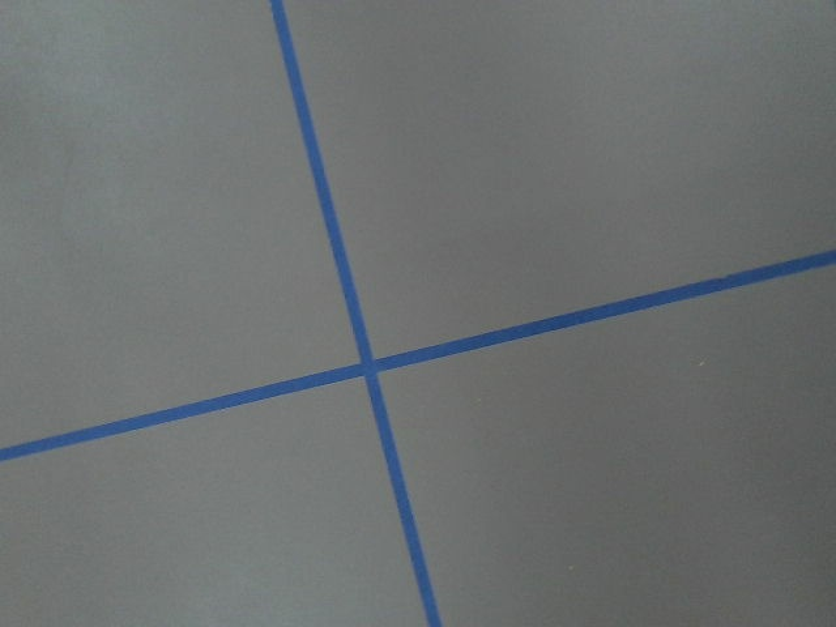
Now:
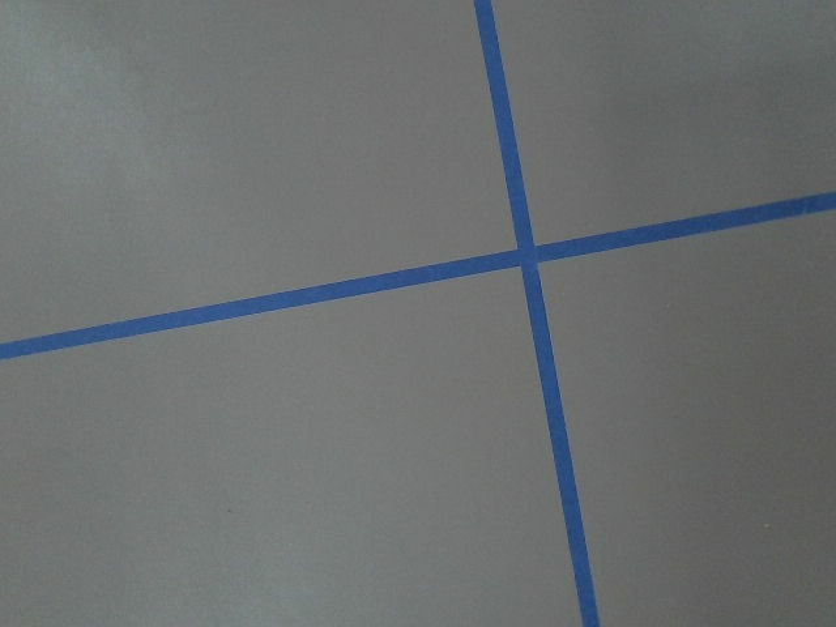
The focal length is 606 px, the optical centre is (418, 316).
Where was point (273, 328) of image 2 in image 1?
[214, 389]
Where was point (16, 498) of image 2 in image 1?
[11, 541]
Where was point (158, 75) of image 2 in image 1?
[105, 182]
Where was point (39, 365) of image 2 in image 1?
[23, 429]
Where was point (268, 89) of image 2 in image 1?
[197, 190]
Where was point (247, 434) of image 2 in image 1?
[198, 478]
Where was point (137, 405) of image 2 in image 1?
[106, 459]
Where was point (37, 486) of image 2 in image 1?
[27, 530]
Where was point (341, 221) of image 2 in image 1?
[264, 297]
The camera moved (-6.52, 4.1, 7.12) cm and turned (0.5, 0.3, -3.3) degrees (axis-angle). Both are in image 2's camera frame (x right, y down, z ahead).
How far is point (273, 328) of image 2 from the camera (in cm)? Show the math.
In image 1: (214, 389)
Lens distortion: small
With the camera's turn undone = (214, 389) rotated by (-0.5, -0.3, 3.3) degrees = (206, 383)
Shift in x = 206 - 273 = -67 px
Pixels from centre = 206 - 418 = -212 px
Depth = (focal length · move right - pixels from centre · move ahead) / shift = (606 · (-6.52) - (-212) · 7.12) / (-67) = (-3951.12 - (-1509.44)) / (-67) = -2441.68 / (-67) = 36.4 cm
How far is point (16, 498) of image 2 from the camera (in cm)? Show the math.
In image 1: (11, 541)
Lens distortion: small
With the camera's turn undone = (11, 541) rotated by (-0.5, -0.3, 3.3) degrees = (-7, 524)
Shift in y = 524 - 498 = 26 px
Pixels from centre = 524 - 316 = 208 px
Depth = (focal length · move down - pixels from centre · move ahead) / shift = (606 · 4.1 - 208 · 7.12) / 26 = (2484.6 - 1480.96) / 26 = 1003.64 / 26 = 38.6 cm
